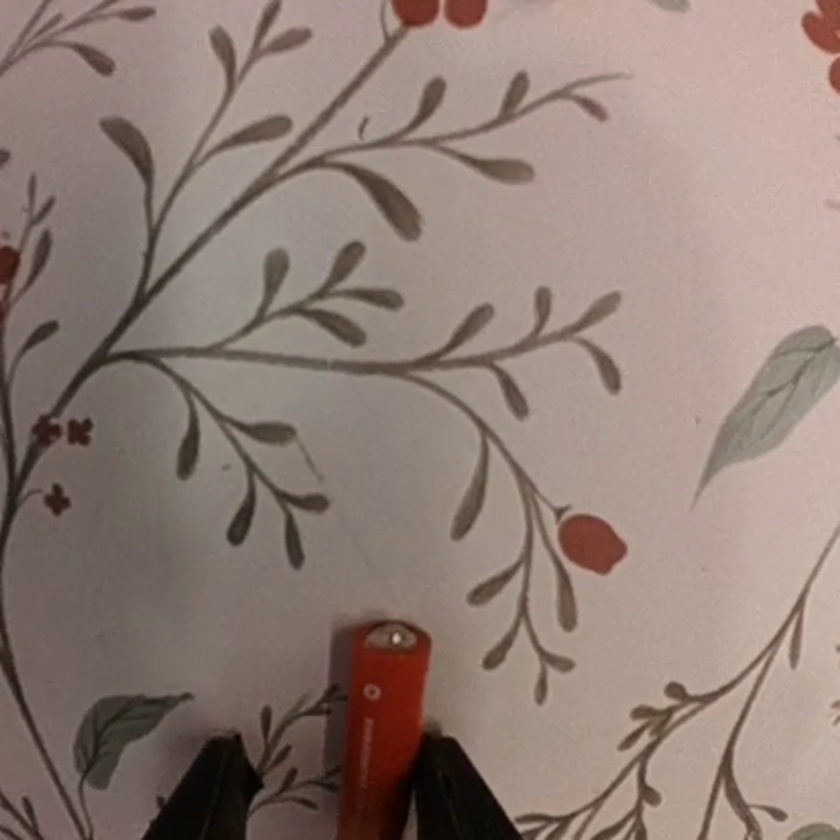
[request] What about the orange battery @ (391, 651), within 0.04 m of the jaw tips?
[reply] Yep
